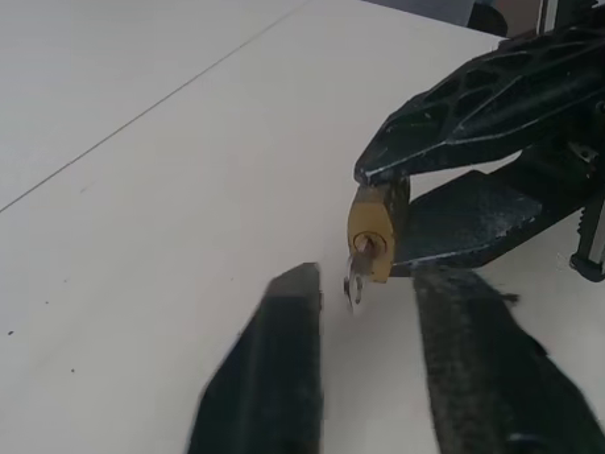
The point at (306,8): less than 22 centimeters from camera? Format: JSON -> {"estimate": false}
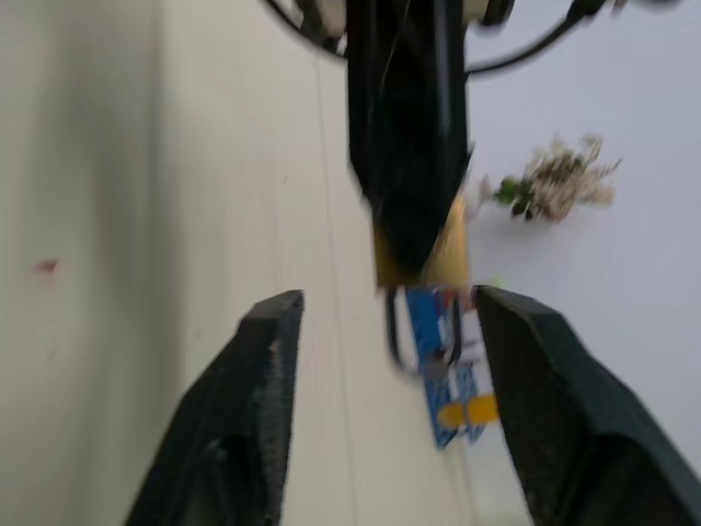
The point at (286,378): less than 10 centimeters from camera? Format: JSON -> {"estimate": true}
